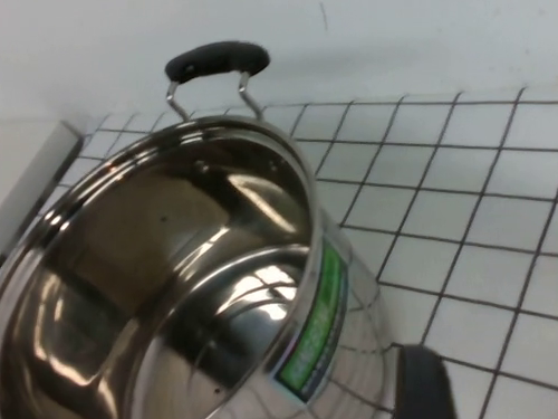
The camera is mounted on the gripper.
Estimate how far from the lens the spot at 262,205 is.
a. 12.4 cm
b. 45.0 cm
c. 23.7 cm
b.
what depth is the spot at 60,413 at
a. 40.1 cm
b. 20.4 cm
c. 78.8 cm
a.
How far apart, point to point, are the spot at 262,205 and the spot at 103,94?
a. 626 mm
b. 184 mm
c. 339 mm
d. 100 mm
c.
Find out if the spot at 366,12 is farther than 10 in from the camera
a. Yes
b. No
a.
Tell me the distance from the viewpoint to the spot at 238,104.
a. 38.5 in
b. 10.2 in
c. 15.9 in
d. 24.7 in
d.
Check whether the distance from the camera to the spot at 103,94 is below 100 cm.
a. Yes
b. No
a.
